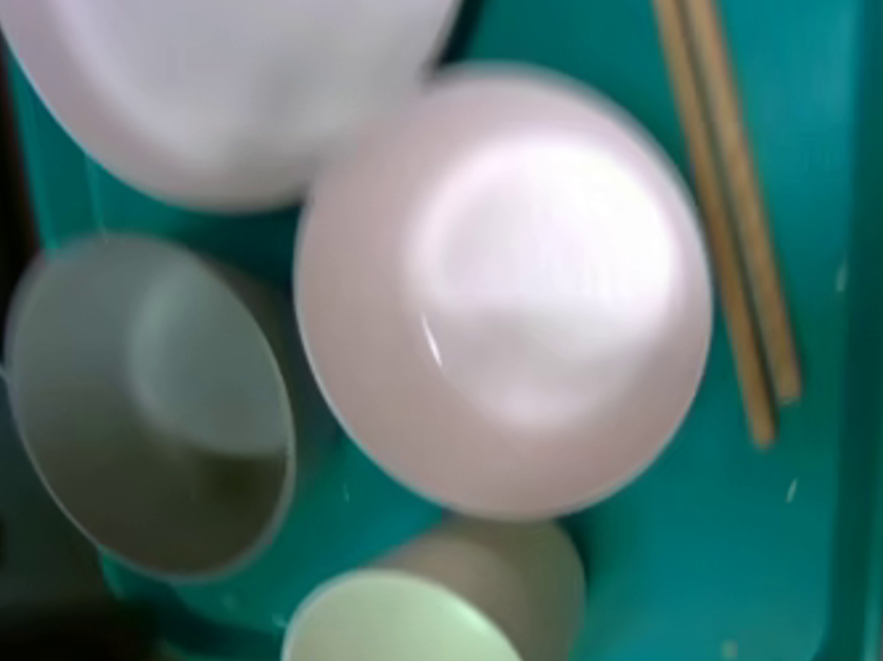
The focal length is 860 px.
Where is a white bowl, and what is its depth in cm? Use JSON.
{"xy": [506, 300], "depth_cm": 27.8}
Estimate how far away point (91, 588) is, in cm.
38.0
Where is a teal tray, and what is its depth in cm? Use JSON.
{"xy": [733, 548], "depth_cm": 27.8}
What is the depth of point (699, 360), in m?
0.23
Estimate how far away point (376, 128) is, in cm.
23.6
